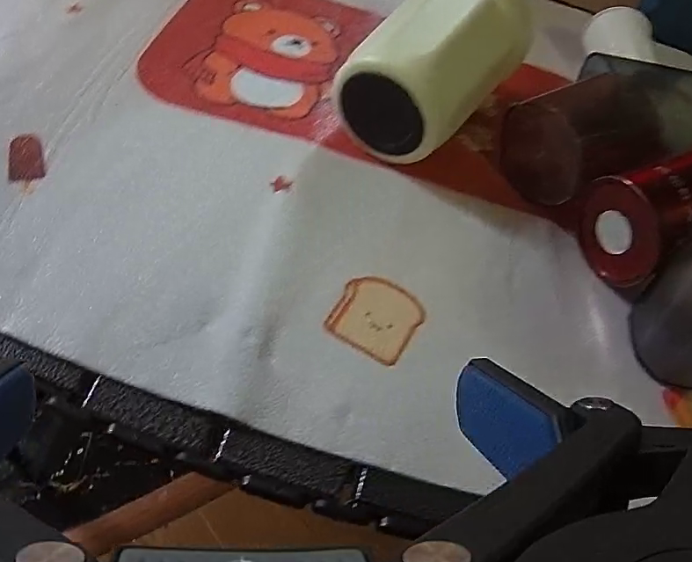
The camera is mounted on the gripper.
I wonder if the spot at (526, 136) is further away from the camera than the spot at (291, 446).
Yes.
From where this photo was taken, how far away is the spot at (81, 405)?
About 25.2 cm.
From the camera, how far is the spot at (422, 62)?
Roughly 33.1 cm from the viewpoint.
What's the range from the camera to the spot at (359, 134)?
The spot at (359, 134) sits about 36.7 cm away.
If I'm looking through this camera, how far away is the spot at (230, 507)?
It's about 70.5 cm away.
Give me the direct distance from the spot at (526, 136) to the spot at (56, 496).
Around 61.3 cm.
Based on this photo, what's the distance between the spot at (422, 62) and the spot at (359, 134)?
Straight line: 5.8 cm.
